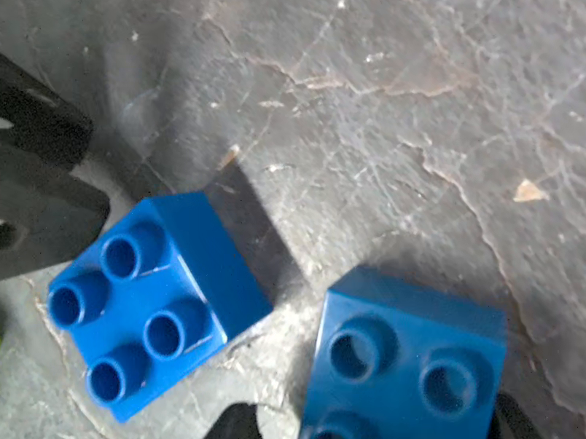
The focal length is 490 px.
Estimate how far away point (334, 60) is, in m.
0.108
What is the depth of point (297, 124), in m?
0.110
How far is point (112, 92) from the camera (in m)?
0.122
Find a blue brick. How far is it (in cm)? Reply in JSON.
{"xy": [159, 295], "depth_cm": 9.7}
